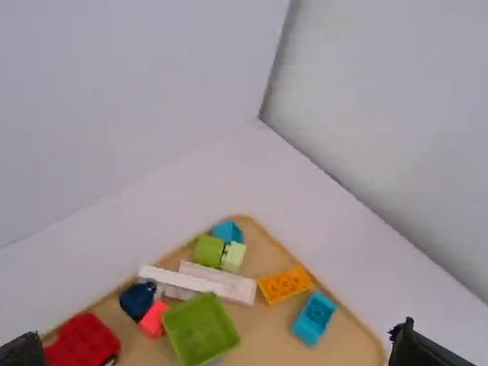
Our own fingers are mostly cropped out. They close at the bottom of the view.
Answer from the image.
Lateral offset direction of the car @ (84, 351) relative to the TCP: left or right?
Left.
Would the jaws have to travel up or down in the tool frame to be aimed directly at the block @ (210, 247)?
Down.
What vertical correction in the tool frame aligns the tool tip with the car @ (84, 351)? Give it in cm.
Down by 19.5 centimeters.
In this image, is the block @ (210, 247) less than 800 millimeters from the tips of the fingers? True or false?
True.
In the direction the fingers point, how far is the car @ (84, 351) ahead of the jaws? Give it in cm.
18.4 centimeters.
